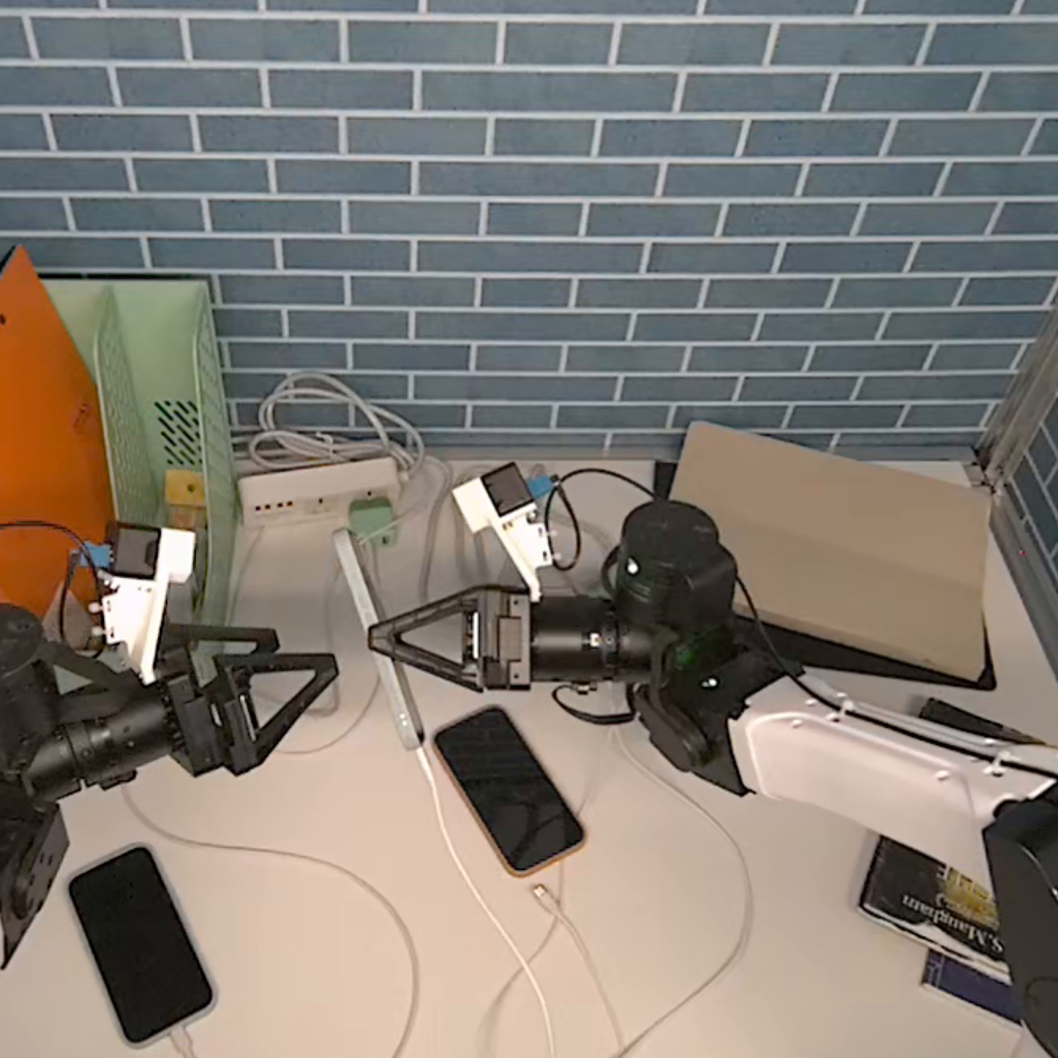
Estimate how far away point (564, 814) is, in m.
0.966
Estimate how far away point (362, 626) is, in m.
0.736
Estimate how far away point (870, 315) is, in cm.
114.4
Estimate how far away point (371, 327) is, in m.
1.151
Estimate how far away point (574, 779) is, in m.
0.984
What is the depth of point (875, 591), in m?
1.129
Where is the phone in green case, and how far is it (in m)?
(141, 952), 0.871 m
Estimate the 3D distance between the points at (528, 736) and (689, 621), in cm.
35.7
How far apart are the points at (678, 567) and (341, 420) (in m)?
0.638
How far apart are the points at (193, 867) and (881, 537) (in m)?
0.750
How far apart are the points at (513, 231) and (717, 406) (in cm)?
31.1
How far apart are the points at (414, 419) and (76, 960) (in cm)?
61.8
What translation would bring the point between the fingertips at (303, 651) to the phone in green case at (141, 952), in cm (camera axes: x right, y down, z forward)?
-13.3, 23.7, 13.4
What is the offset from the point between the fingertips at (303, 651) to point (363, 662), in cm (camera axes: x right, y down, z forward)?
3.8, 0.7, -0.2
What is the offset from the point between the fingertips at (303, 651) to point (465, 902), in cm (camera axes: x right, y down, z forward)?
10.3, 16.5, 2.0
